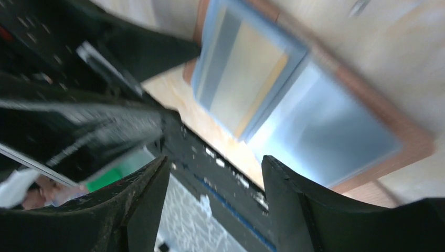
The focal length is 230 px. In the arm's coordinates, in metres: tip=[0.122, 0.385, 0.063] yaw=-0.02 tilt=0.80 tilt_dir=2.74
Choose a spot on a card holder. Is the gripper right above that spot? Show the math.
Card holder: at (409, 147)
Where the gripper would land: (257, 130)
Error right in the image ≈ 0.086 m
Error up in the image ≈ 0.032 m, ignoring height (the point only appears below the landing spot because of the viewpoint)
Image right, in the arm's axes = (cos(yaw), sin(yaw)) = (cos(-0.02), sin(-0.02)) = (1.000, -0.020)
Image up, in the arm's axes = (-sin(yaw), cos(yaw)) = (0.020, 1.000)
Move = error right × image right + error up × image up = 0.086 × (1.000, -0.020) + 0.032 × (0.020, 1.000) = (0.087, 0.030) m
Target = tip + move = (0.122, 0.385) + (0.087, 0.030) = (0.209, 0.415) m
Distance to move = √(0.087² + 0.030²) = 0.092 m
Lined up (within 0.02 m)? 0.092 ≥ 0.02, so no
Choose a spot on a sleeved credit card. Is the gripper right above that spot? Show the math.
Sleeved credit card: at (247, 89)
Where the gripper would land: (257, 130)
Error right in the image ≈ -0.009 m
Error up in the image ≈ 0.034 m
Image right, in the arm's axes = (cos(yaw), sin(yaw)) = (cos(-0.02), sin(-0.02)) = (1.000, -0.020)
Image up, in the arm's axes = (-sin(yaw), cos(yaw)) = (0.020, 1.000)
Move = error right × image right + error up × image up = -0.009 × (1.000, -0.020) + 0.034 × (0.020, 1.000) = (-0.008, 0.034) m
Target = tip + move = (0.122, 0.385) + (-0.008, 0.034) = (0.114, 0.419) m
Distance to move = √((-0.008)² + 0.034²) = 0.035 m
Lined up (within 0.02 m)? 0.035 ≥ 0.02, so no
